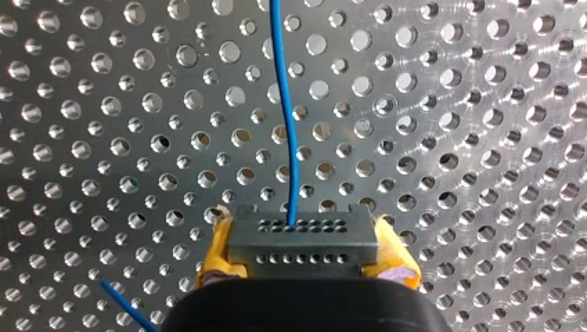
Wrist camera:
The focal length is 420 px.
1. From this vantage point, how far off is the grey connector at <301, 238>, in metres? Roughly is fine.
approximately 0.12 m
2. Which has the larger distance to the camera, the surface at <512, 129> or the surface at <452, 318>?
the surface at <452, 318>
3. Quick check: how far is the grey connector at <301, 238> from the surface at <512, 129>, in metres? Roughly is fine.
approximately 0.14 m
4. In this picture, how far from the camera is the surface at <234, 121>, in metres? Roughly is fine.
approximately 0.20 m
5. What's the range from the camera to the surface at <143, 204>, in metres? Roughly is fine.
approximately 0.22 m
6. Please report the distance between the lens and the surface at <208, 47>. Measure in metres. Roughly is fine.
approximately 0.19 m
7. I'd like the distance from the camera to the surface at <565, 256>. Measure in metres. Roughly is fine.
approximately 0.22 m
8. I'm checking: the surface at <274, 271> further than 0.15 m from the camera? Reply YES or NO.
NO
